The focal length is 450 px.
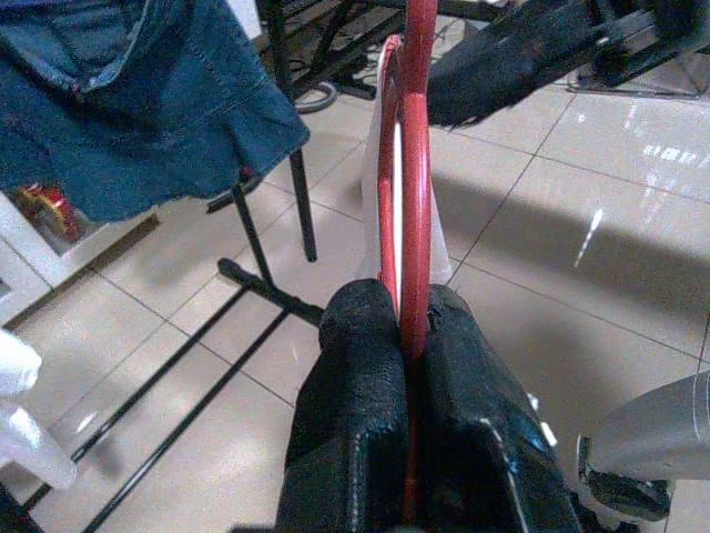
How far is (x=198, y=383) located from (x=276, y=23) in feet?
2.455

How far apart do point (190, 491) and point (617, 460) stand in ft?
2.412

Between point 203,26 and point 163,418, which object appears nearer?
point 203,26

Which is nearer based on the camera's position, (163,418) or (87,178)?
(87,178)

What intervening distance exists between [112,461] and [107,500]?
0.075 meters

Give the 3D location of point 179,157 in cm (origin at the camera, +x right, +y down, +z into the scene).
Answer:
(-28.1, -17.5, 70.7)

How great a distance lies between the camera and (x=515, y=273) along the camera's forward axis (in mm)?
1133

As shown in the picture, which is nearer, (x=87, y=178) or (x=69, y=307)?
(x=87, y=178)

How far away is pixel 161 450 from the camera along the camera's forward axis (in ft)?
3.010

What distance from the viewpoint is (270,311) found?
1120 millimetres

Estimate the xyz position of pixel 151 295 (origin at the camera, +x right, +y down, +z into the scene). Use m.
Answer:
(-0.542, 0.070, 1.183)

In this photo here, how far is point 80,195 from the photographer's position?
68.5 cm

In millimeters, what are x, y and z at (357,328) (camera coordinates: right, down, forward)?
(0, 9, 70)

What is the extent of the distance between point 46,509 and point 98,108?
76.6 cm

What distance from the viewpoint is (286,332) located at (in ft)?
3.513

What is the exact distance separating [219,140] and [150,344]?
0.613m

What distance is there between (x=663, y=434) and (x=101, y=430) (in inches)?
39.55

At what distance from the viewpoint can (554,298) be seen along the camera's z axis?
3.569 ft

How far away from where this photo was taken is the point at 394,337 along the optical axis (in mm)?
71

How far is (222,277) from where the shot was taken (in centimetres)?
120.1

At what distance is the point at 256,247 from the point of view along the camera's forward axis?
995 mm
